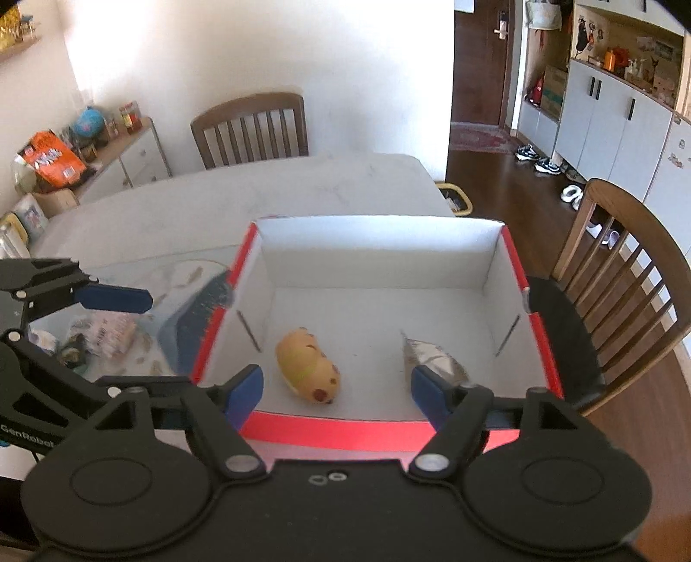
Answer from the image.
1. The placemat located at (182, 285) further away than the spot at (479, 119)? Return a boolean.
false
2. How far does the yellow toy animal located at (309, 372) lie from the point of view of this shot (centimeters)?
The yellow toy animal located at (309, 372) sits about 28.5 cm away.
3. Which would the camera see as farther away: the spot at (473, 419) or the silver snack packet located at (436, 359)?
The silver snack packet located at (436, 359) is the more distant one.
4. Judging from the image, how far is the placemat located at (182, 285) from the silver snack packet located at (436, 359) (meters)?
Somewhere around 0.368 m.
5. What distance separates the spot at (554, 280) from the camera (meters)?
Around 0.780 m.
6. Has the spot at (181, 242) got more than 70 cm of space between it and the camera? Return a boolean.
false
